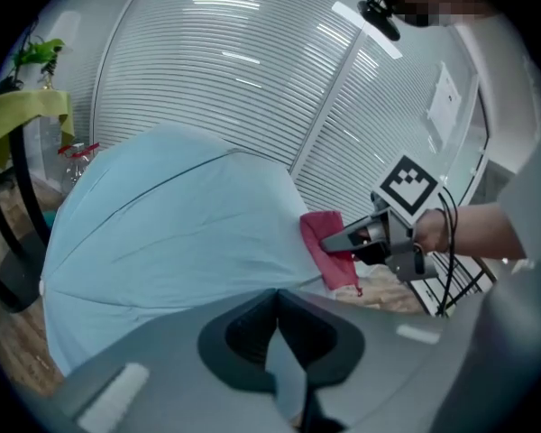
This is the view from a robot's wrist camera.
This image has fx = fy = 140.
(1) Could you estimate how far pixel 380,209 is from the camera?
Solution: Approximately 152 mm
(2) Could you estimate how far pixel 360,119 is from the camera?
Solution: Approximately 478 mm
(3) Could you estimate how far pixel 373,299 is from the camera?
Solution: Approximately 1185 mm
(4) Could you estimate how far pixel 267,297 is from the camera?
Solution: Approximately 88 mm
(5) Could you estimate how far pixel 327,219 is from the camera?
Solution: Approximately 222 mm
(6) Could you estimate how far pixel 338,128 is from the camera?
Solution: Approximately 505 mm
